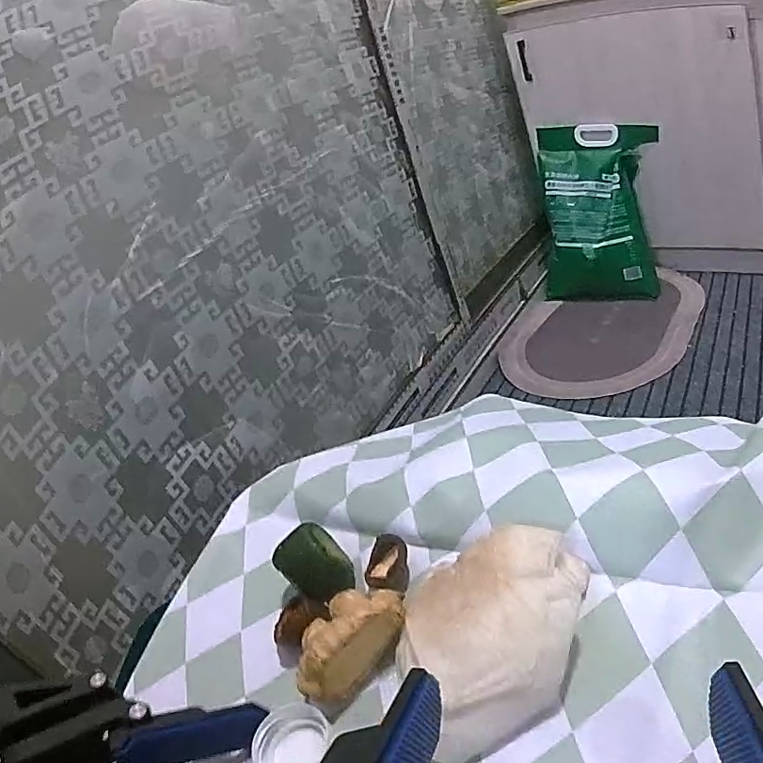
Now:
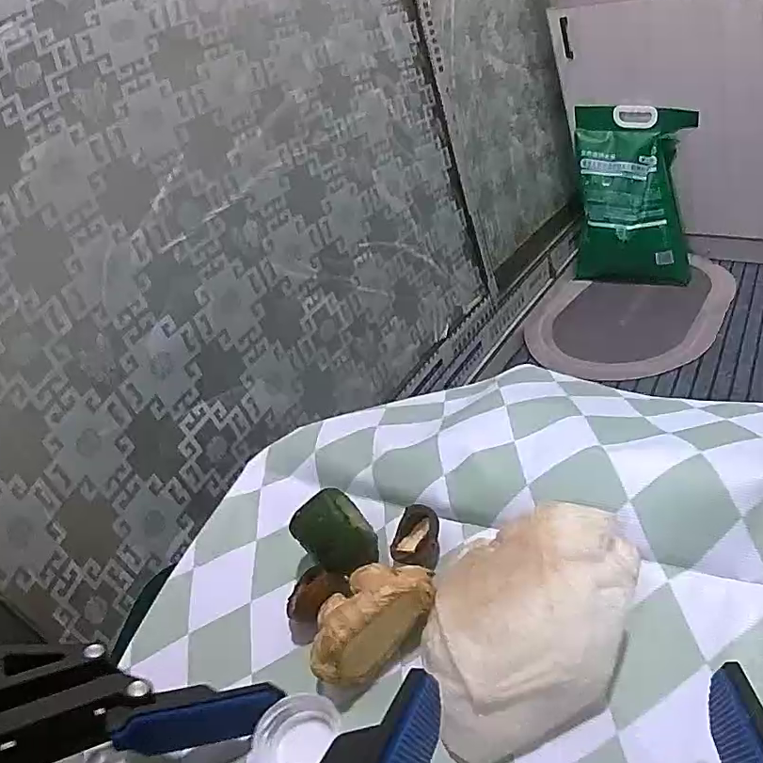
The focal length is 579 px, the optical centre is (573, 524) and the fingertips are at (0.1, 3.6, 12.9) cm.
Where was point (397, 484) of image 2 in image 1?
[369, 516]
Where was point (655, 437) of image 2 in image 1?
[603, 457]
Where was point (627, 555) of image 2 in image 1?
[575, 569]
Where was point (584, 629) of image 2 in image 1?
[538, 638]
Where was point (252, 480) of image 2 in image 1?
[237, 518]
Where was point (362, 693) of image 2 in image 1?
[346, 708]
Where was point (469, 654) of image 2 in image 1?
[437, 667]
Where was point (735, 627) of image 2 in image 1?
[677, 628]
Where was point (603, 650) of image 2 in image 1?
[555, 656]
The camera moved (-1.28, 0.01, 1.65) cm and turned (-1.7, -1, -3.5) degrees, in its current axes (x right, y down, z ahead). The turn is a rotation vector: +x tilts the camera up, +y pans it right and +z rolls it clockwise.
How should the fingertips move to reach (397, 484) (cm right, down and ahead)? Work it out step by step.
Same point in image 1: (369, 516)
Lens distortion: too large to triangulate
Estimated depth ≈ 21.6 cm
Right of the camera ≈ -6.8 cm
Down from the camera ≈ -1.5 cm
From the fingertips = (right, down, depth) - fingertips = (-6.8, -1.5, 21.6) - (0.1, 3.6, 12.9) = (-6.9, -5.1, 8.7) cm
Between the fingers? no
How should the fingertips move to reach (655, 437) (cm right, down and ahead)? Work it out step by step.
Same point in image 1: (603, 457)
Lens distortion: small
Corrected for the turn = (603, 457) rotated by (1.7, 1, 3.5) degrees = (618, 442)
Disparity in x = 618 - 655 = -37 px
Pixels from centre = 618 - 573 = 45 px
Depth = (focal length · move right - pixels from centre · move ahead) / disparity = (579 · (-1.28) - 45 · 1.65) / (-37) = (-741.12 - 74.25) / (-37) = -815.37 / (-37) = 22.0 cm
Right of the camera = (x - centre x) · depth / focal length = (655 - 573) · 22.0 / 579 = 3.1 cm
Down from the camera = (y - centre y) · depth / focal length = (437 - 524) · 22.0 / 579 = -3.3 cm
From the fingertips = (right, down, depth) - fingertips = (3.1, -3.3, 22.0) - (0.1, 3.6, 12.9) = (3.0, -6.9, 9.1) cm
Between the fingers? no
